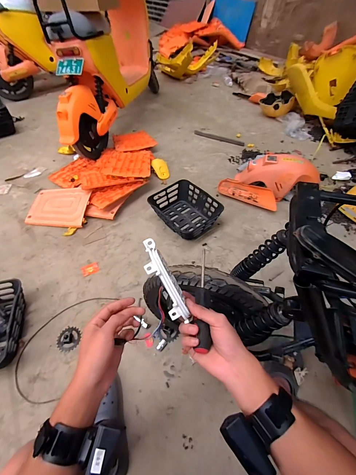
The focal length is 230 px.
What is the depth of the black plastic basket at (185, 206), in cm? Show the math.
Endpoints: (161, 189), (211, 228)
True size ≈ 32.9 cm
Size in pixels = √((211 − 161)² + (228 − 189)²) = 63 px
Distance from the camera = focal length × true size / size in pixels = 230 × 32.9 / 63 = 120.1 cm
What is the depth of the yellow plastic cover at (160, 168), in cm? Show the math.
Endpoints: (155, 158), (166, 180)
True size ≈ 15.3 cm
Size in pixels = √((166 − 155)² + (180 − 158)²) = 25 px
Distance from the camera = focal length × true size / size in pixels = 230 × 15.3 / 25 = 140.8 cm
